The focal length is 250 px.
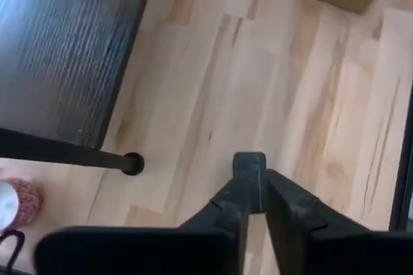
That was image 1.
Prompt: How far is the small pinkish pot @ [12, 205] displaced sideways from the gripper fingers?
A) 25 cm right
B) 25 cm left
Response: B) 25 cm left

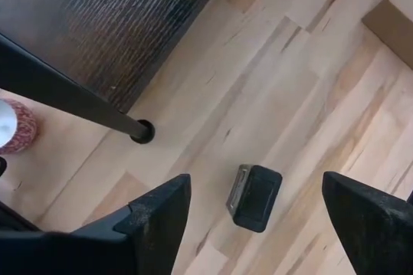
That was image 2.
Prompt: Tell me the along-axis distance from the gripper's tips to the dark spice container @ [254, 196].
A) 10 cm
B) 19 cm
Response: A) 10 cm

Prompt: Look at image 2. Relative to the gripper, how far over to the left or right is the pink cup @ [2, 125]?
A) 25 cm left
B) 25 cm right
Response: A) 25 cm left

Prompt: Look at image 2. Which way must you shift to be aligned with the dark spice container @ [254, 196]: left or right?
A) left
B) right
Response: B) right

